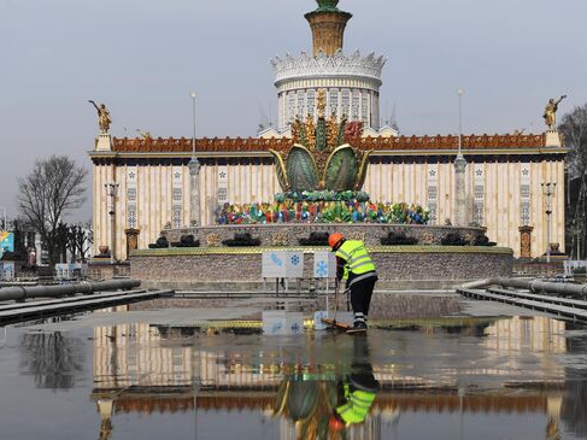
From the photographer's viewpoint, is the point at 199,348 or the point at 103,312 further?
the point at 103,312

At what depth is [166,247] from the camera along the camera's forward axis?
188 feet

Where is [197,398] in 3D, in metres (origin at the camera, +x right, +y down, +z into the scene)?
(-0.96, 1.78, 10.32)

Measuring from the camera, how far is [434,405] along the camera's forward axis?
971 centimetres

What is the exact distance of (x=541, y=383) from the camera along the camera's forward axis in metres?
11.2

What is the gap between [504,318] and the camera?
23.5 meters

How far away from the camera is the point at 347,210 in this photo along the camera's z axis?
58.7 meters

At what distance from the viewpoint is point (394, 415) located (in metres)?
9.18

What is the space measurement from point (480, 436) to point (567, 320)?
15.8m

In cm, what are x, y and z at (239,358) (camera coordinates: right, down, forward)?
(-74, 190, 1414)

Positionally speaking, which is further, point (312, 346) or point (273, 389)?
point (312, 346)

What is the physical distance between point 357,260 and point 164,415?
373 inches

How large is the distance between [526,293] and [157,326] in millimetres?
18722

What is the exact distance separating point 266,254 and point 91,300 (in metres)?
10.4

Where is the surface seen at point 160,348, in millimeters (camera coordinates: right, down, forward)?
(-2020, 1967, 15778)

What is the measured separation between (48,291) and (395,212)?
99.4 ft

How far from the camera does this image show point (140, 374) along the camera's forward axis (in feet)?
40.5

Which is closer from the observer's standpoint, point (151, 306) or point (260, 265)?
point (151, 306)

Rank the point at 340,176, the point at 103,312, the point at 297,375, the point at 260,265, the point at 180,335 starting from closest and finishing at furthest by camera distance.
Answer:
the point at 297,375, the point at 180,335, the point at 103,312, the point at 260,265, the point at 340,176

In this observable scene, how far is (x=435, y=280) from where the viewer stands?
169ft

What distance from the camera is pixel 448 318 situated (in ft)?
76.5

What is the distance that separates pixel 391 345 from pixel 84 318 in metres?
10.9

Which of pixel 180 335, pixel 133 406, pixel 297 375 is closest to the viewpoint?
pixel 133 406
